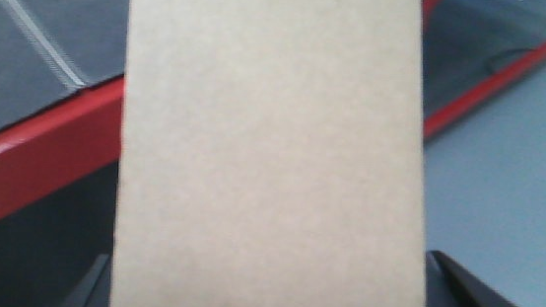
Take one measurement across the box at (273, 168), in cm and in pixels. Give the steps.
Physical span ≈ 5.1 cm
Opposite edges: (120, 168), (422, 168)
Span in pixels = 422 − 120 = 302 px
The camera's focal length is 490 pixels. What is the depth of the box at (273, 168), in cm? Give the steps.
Depth = focal length × physical span ÷ span in pixels = 490 × 5.1 ÷ 302 = 8.3 cm
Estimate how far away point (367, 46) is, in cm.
8.5
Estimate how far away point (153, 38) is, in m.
0.085
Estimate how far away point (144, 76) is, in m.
0.084
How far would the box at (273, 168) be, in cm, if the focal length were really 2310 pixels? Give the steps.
Depth = focal length × physical span ÷ span in pixels = 2310 × 5.1 ÷ 302 = 39.0 cm
